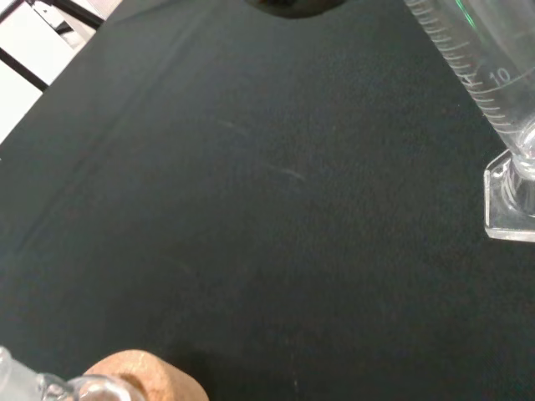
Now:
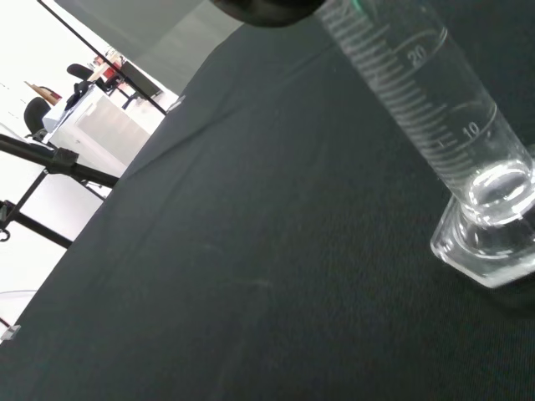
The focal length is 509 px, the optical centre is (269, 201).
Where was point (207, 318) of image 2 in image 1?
[233, 195]
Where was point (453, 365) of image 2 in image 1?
[481, 278]
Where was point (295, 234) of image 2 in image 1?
[329, 134]
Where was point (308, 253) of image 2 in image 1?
[343, 156]
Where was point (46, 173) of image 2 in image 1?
[22, 1]
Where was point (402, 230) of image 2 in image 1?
[443, 155]
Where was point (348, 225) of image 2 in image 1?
[387, 138]
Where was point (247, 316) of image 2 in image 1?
[277, 201]
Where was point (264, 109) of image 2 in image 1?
out of view
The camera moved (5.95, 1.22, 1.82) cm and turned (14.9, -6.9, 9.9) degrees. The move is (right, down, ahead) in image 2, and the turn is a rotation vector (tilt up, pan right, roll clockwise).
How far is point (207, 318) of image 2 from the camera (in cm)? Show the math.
In image 1: (233, 195)
Lens distortion: small
Without the rotation = (233, 195) rotated by (-14.9, 6.9, -9.9) degrees = (305, 331)
Disparity in x = 305 - 207 = 98 px
Pixels from centre = 305 - 269 = 36 px
Depth = (focal length * move right - pixels from centre * move ahead) / disparity = (509 * 5.95 - 36 * 1.82) / 98 = (3028.55 - 65.52) / 98 = 2963.03 / 98 = 30.2 cm
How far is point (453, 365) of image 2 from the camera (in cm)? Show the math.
In image 1: (481, 278)
Lens distortion: small
Without the rotation = (481, 278) rotated by (-14.9, 6.9, -9.9) degrees = (600, 382)
Disparity in x = 600 - 453 = 147 px
Pixels from centre = 600 - 269 = 331 px
Depth = (focal length * move right - pixels from centre * move ahead) / disparity = (509 * 5.95 - 331 * 1.82) / 147 = (3028.55 - 602.42) / 147 = 2426.13 / 147 = 16.5 cm
